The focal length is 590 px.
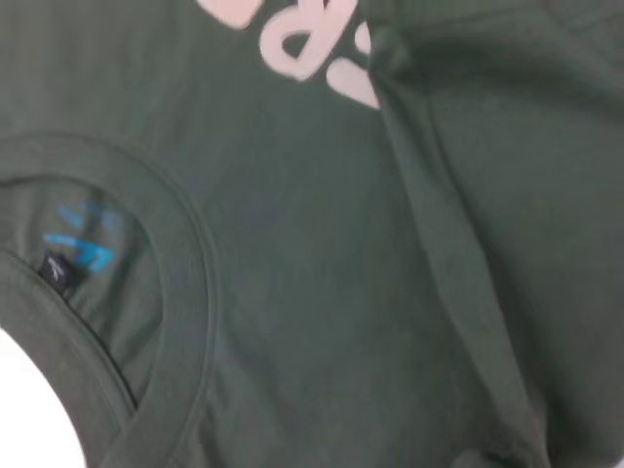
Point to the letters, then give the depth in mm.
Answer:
(293,39), 267 mm

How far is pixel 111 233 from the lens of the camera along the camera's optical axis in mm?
269

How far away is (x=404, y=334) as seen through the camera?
23.7cm

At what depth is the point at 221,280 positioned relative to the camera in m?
0.255

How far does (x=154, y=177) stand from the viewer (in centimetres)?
26.9

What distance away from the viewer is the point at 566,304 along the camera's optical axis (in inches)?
8.89

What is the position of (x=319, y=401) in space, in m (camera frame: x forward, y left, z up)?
(0.239, -0.001, -0.067)

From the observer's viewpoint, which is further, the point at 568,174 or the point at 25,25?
the point at 25,25

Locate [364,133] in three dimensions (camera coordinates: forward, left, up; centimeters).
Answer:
(25.4, -2.0, 4.4)

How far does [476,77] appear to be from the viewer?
25.0 centimetres

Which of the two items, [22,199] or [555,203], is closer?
[555,203]

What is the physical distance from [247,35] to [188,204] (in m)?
0.082

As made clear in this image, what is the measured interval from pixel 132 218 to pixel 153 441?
0.097 metres

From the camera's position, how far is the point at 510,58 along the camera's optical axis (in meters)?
0.246

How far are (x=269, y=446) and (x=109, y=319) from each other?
90mm

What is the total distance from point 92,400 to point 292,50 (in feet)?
0.580

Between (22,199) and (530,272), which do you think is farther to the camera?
(22,199)

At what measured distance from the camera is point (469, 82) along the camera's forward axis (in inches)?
9.85
